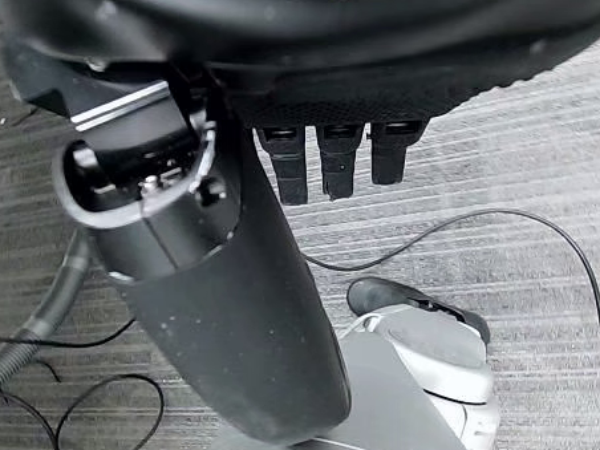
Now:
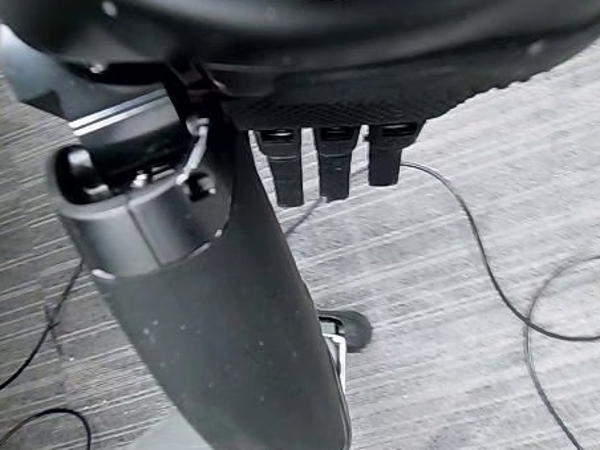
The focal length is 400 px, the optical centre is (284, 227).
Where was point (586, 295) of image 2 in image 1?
out of view
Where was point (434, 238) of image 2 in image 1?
[545, 298]
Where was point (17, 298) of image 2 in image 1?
hidden
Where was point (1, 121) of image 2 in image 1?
hidden
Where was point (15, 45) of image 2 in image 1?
on the gripper
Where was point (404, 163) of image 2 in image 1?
[523, 215]
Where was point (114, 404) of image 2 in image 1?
hidden
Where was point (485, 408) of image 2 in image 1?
out of view
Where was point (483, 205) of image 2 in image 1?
out of view
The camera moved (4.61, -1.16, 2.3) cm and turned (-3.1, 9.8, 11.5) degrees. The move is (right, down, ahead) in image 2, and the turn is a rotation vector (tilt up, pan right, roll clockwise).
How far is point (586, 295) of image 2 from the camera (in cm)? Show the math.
Match in image 1: out of view, so can't triangulate
Depth ~ 52.5 cm
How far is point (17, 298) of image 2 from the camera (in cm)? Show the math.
Match in image 1: hidden, so can't triangulate
Depth ~ 64.4 cm
